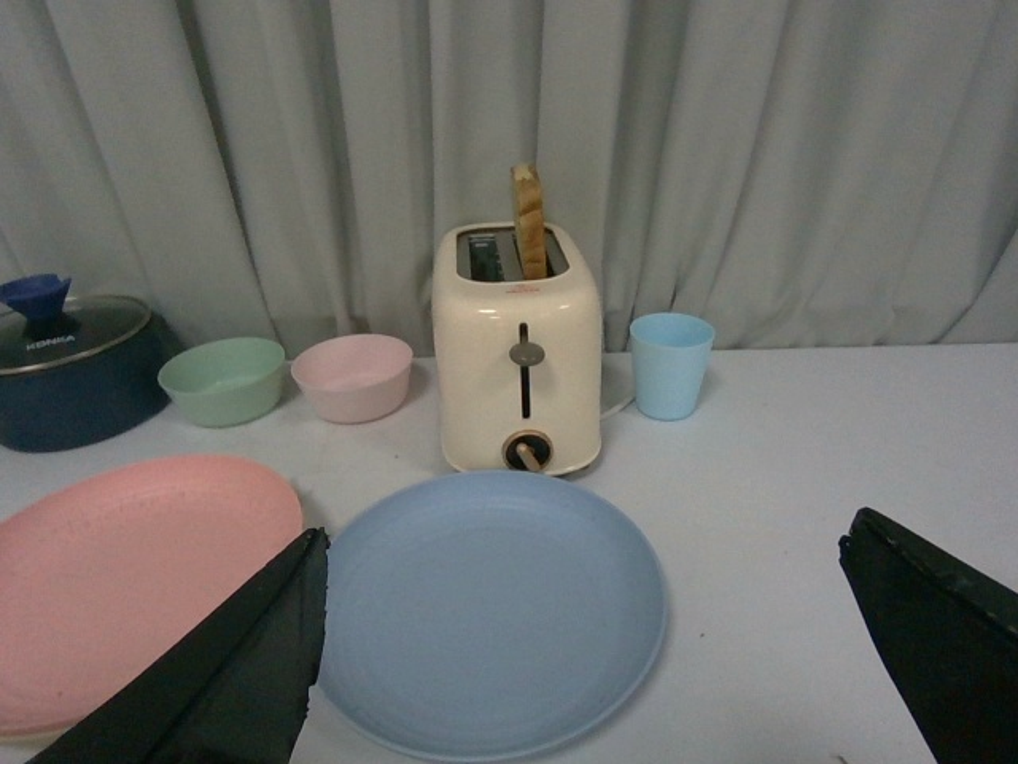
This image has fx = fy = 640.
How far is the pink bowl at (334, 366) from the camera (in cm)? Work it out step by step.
True size ~ 11.3 cm
Edges: (295, 378), (407, 378)
Size in the image = 407 - 295 = 112 px
Distance from the camera = focal length * true size / size in the image = 640 * 11.3 / 112 = 64.6 cm
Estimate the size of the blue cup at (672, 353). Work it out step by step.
True size ~ 10.6 cm
Edges: (672, 314), (672, 419)
Size in the image = 419 - 314 = 105 px
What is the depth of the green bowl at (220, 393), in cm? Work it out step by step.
True size ~ 10.3 cm
Edges: (168, 394), (281, 371)
Size in the image = sqrt((281 - 168)**2 + (394 - 371)**2) = 115 px
Distance from the camera = focal length * true size / size in the image = 640 * 10.3 / 115 = 57.3 cm
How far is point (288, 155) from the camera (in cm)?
59.1
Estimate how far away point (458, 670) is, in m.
0.369
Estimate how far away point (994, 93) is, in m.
0.566
